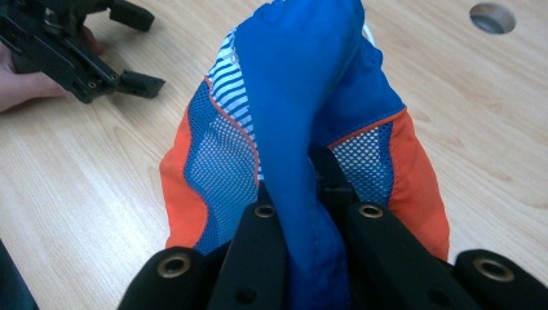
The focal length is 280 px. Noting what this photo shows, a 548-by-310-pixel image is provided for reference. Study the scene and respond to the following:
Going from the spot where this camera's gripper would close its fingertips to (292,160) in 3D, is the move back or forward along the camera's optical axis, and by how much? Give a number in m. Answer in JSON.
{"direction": "back", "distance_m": 0.035}

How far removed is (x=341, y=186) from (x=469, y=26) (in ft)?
1.141

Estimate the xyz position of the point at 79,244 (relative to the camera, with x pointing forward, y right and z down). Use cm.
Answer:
(23.0, -16.0, 7.5)

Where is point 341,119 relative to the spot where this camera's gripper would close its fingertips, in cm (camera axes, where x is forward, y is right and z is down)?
(0.4, 1.9, -2.1)

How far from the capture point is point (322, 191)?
0.267ft

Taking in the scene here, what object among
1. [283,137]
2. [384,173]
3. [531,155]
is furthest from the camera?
[531,155]

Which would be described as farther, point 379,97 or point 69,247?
point 69,247

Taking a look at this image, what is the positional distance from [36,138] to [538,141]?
476mm

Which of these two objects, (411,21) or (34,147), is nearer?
(34,147)

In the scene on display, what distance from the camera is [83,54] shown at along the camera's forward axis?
22.7cm

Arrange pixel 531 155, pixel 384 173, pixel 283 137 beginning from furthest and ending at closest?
1. pixel 531 155
2. pixel 384 173
3. pixel 283 137

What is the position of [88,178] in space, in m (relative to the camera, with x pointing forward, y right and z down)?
(0.252, -0.167, 0.022)

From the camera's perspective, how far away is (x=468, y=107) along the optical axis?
27.6 cm

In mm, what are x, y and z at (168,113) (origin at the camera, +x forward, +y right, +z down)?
(278, -104, -41)

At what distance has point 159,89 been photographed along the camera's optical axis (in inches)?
10.92

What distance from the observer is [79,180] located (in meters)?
0.252

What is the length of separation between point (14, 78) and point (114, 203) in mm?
139

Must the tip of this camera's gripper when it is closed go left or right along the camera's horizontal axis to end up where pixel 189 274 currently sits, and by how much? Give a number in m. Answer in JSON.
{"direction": "left", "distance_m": 0.026}

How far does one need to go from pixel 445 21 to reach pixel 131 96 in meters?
0.357

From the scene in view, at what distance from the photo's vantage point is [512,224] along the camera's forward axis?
233mm

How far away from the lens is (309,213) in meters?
0.071

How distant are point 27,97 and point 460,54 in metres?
0.430

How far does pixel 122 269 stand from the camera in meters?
0.223

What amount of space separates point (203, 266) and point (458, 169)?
0.868 feet

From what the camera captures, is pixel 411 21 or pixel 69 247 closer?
pixel 69 247

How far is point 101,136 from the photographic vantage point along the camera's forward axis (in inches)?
10.56

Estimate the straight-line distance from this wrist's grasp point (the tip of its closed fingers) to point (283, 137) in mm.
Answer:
35
